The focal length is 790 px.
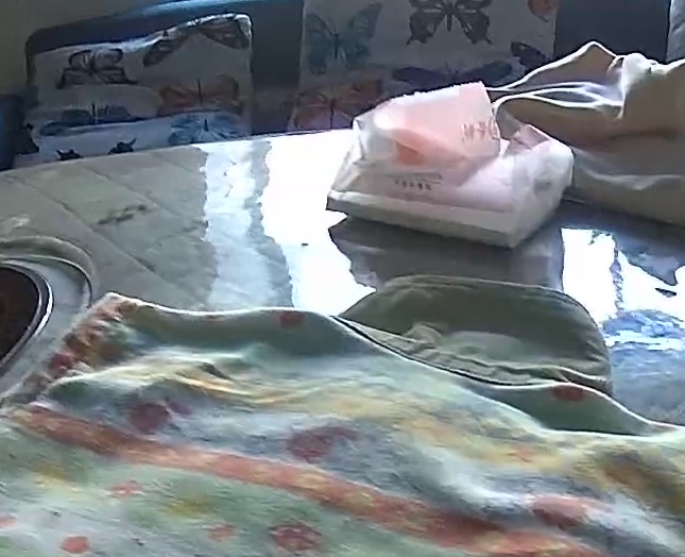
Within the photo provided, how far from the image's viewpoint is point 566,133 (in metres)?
0.501

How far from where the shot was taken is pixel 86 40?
201.7cm

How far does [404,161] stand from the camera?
428 millimetres

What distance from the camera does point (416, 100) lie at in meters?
0.432

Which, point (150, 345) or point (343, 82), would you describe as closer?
point (150, 345)

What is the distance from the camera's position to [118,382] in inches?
11.06

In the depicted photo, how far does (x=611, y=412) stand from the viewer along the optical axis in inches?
9.39

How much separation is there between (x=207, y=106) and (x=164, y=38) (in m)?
0.213

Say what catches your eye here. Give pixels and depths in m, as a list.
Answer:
- cushioned bench (274, 34): 1.930 m

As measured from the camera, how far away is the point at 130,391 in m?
0.273

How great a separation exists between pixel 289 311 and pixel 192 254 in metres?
0.158

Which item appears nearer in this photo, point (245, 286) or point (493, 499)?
point (493, 499)

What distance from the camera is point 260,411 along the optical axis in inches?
10.02

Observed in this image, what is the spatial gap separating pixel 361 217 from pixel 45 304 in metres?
0.188

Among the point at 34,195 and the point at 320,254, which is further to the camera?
the point at 34,195

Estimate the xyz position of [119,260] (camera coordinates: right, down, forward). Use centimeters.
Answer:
(-13.1, -1.4, 45.5)

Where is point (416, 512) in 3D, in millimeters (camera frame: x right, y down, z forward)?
(19, 62, 202)

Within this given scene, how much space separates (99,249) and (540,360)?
29.9cm
